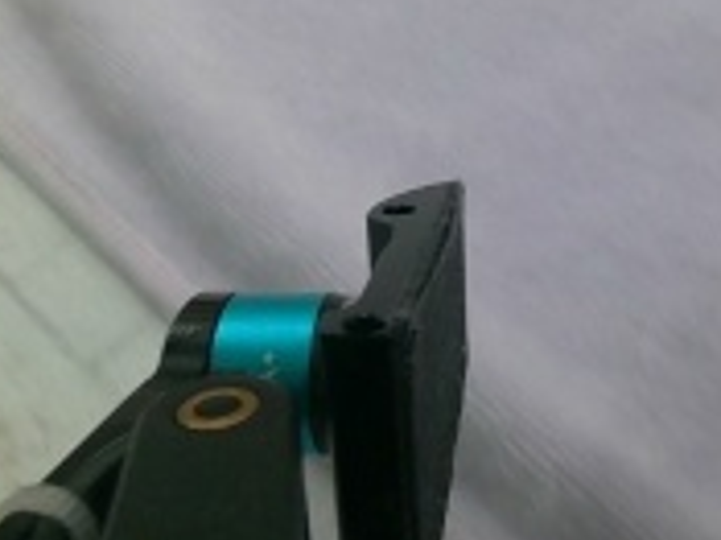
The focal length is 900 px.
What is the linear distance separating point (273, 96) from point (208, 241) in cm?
3.3

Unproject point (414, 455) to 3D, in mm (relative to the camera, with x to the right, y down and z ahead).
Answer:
(5, 16, 77)

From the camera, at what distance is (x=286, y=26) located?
18.6cm

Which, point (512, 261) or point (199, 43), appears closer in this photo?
point (512, 261)

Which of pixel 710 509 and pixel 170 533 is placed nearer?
pixel 170 533

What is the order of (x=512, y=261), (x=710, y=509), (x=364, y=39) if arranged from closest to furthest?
1. (x=710, y=509)
2. (x=512, y=261)
3. (x=364, y=39)

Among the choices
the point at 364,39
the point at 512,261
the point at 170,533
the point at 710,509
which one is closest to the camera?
the point at 170,533

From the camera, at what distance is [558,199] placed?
0.155 m

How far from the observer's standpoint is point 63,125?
0.182 meters

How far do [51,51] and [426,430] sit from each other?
0.142m

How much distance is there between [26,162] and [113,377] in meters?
0.050

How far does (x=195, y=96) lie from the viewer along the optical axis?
181 millimetres

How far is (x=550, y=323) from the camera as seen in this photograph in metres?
0.144

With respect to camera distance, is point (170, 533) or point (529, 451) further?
point (529, 451)

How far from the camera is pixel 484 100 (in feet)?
0.554

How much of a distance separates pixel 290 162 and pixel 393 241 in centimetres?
8.1

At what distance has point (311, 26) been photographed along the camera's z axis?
0.608 ft

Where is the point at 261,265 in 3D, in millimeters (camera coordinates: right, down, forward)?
(-16, -1, 159)

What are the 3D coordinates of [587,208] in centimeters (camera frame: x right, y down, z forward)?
(4.0, -1.1, 15.4)

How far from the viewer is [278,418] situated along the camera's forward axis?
72 mm

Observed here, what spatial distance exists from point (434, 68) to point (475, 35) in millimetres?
12

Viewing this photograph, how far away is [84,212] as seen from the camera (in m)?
0.171

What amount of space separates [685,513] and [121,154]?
0.387 feet
